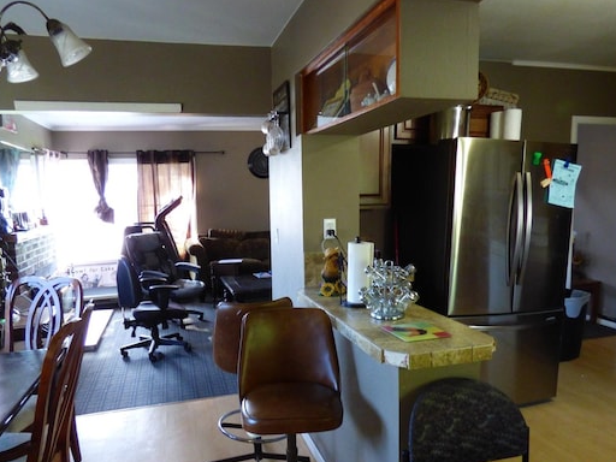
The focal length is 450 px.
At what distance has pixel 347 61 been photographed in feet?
6.93

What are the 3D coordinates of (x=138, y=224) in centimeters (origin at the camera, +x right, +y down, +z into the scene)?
(-219, -8, 579)

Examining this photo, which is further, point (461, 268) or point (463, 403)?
point (461, 268)

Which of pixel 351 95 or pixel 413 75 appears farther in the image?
pixel 351 95

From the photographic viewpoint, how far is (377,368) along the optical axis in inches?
67.0

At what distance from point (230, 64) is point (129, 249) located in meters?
2.29

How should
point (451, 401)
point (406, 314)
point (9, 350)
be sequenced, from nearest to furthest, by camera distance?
point (451, 401), point (406, 314), point (9, 350)

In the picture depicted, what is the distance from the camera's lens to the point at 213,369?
12.1 ft

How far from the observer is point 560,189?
9.50ft

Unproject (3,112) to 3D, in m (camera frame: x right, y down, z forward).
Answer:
(-2.06, -0.80, 3.03)

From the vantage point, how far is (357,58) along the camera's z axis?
2013 millimetres

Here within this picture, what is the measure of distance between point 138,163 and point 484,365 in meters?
5.45

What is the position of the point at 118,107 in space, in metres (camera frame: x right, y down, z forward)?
(-1.30, -0.85, 3.11)

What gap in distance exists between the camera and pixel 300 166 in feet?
8.60

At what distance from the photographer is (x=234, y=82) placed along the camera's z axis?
3.30 m

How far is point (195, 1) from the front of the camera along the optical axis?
2.52 metres

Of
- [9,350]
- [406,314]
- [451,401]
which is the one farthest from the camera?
[9,350]

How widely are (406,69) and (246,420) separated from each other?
4.52 feet

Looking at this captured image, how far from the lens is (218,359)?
86.7 inches

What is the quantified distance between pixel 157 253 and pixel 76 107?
6.69 feet

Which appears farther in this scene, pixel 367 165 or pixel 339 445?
pixel 367 165

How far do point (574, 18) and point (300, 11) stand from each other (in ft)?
5.67

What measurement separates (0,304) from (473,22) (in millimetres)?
4472
